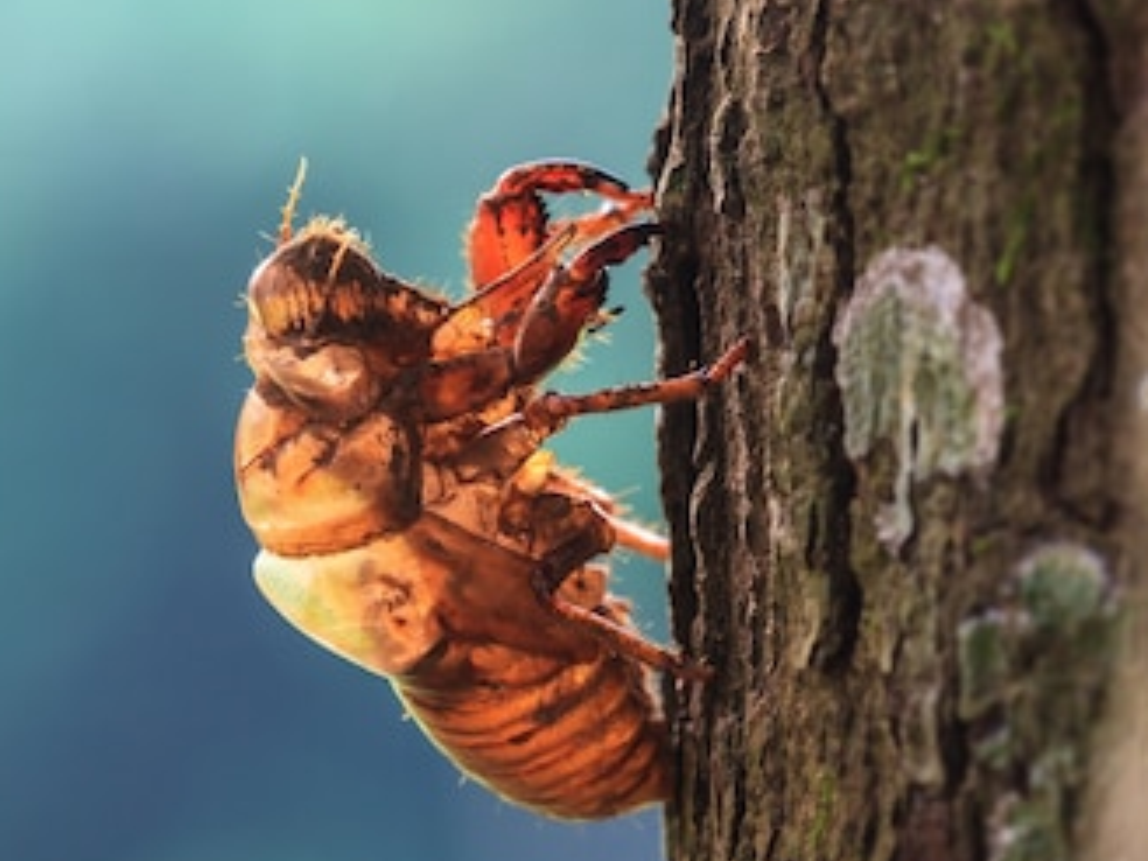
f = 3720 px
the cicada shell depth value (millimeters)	194
